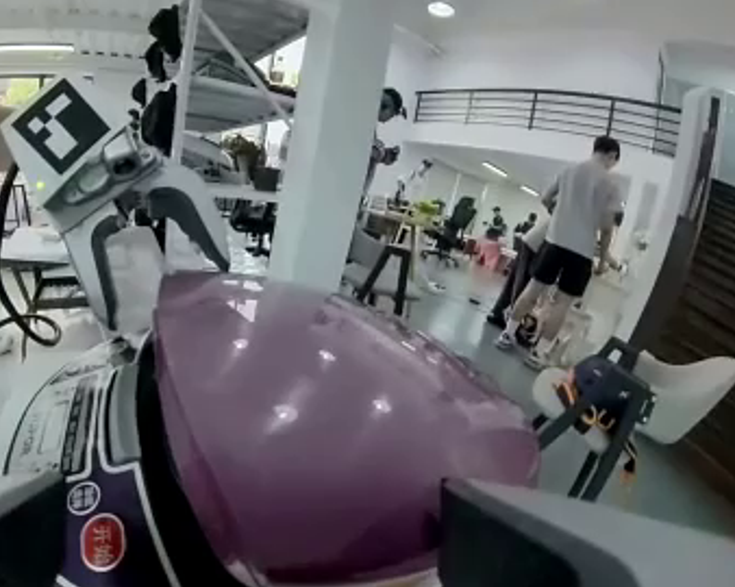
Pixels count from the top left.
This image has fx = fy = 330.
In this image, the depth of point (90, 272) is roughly 7.3 in.
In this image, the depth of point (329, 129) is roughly 44.3 in.
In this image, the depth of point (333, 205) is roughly 49.3 in.
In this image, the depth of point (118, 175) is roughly 7.5 in.
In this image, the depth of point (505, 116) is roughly 230.1 in.
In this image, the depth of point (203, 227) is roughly 9.9 in.
